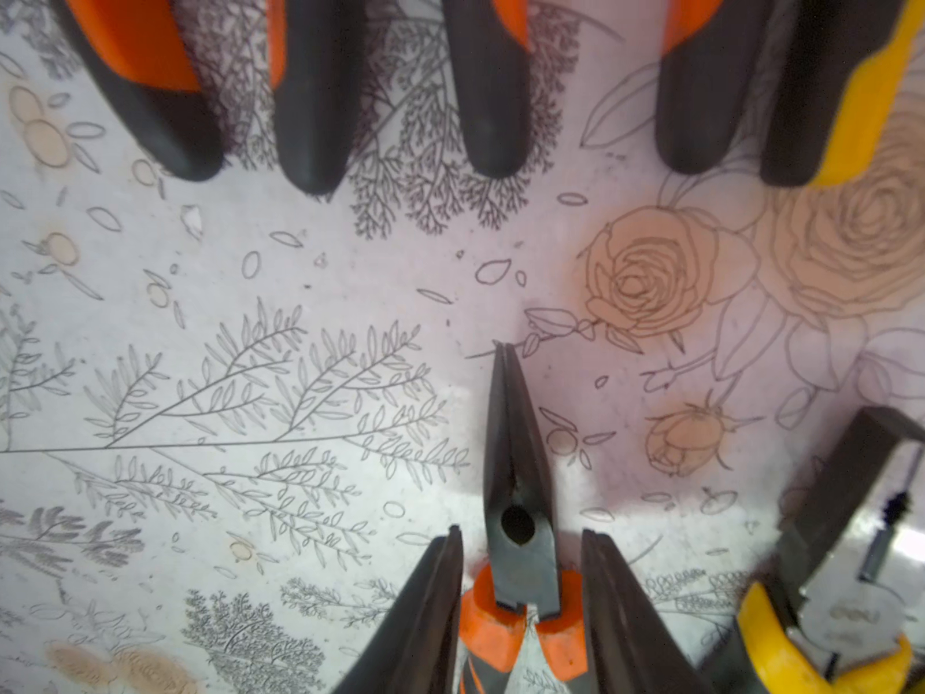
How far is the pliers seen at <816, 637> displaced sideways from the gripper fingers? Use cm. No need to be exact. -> 7 right
